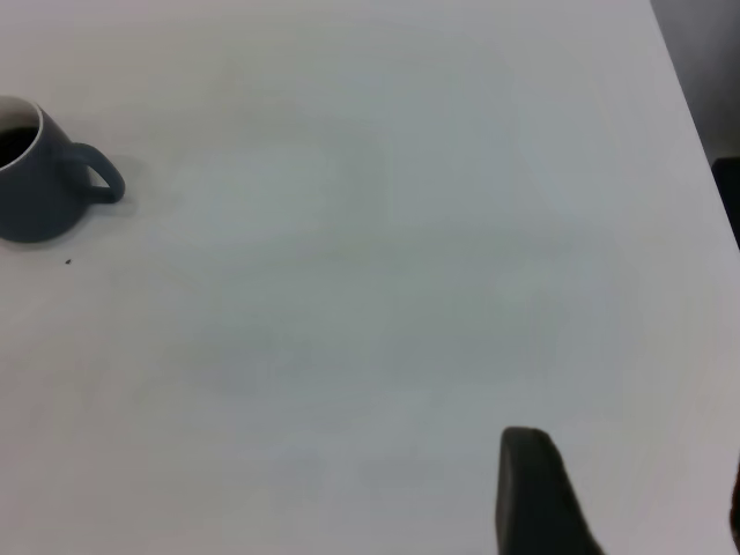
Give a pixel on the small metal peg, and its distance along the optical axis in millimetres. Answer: Not in this picture
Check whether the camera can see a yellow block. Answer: No
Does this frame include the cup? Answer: Yes
